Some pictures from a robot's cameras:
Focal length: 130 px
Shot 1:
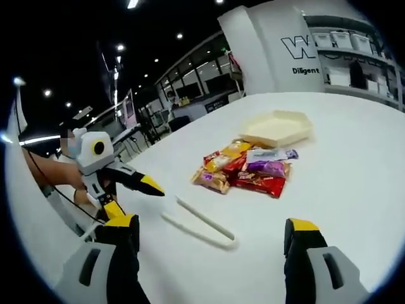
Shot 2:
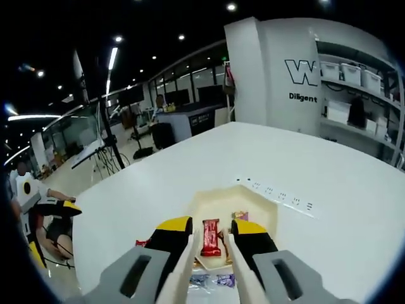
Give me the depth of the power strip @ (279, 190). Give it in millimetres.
337 mm

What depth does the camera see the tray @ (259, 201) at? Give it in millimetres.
288 mm

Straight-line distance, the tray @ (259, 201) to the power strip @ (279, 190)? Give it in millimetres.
93 mm

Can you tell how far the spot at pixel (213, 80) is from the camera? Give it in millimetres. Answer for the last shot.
3308 mm

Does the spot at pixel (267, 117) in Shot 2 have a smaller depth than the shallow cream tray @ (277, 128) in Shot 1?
no

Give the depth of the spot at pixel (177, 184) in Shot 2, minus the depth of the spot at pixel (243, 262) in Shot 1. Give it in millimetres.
314 mm

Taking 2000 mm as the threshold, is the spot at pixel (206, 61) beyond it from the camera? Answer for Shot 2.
yes

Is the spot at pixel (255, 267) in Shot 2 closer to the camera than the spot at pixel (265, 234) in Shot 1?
yes

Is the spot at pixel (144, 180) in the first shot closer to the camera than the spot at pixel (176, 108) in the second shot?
yes

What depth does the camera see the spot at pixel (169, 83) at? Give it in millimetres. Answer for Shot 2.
4464 mm

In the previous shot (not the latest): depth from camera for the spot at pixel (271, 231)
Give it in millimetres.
136 mm

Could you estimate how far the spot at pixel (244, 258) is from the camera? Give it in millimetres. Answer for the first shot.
118 mm

